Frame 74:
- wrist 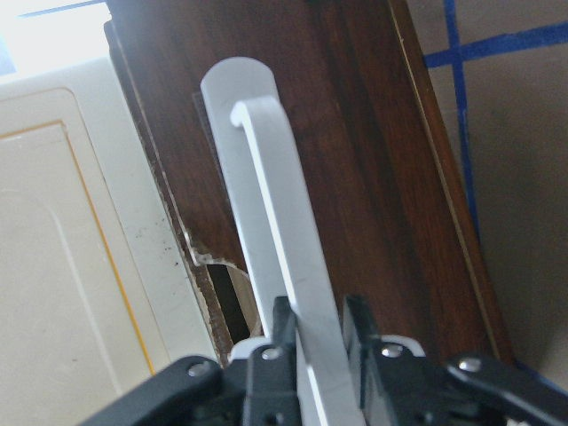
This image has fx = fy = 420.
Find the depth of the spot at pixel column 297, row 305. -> 0.139 m.
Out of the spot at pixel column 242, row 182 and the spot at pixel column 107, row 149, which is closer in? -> The spot at pixel column 242, row 182 is in front.
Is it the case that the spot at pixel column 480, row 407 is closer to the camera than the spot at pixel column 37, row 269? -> yep
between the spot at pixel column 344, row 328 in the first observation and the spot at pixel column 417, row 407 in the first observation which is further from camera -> The more distant is the spot at pixel column 344, row 328 in the first observation.
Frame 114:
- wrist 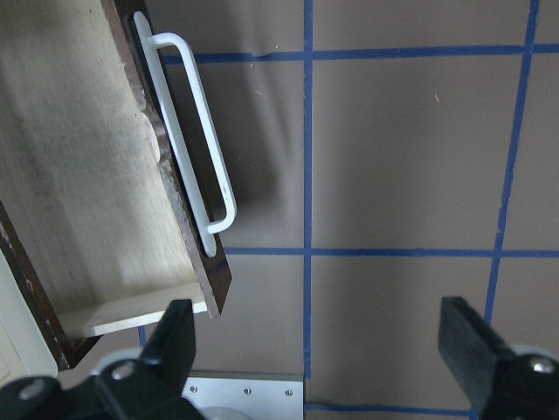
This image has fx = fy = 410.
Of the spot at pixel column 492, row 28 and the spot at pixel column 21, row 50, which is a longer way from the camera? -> The spot at pixel column 492, row 28 sits farther back.
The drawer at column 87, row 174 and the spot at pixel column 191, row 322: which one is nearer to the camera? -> The spot at pixel column 191, row 322, I think.
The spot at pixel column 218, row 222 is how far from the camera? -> About 0.354 m from the camera.
